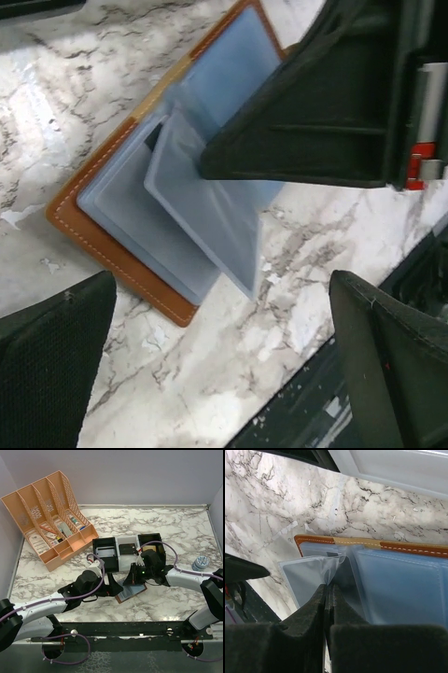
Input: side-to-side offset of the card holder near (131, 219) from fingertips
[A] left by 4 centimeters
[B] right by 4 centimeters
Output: [A]
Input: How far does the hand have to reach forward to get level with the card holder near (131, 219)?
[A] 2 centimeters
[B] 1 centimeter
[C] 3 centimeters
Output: [C]
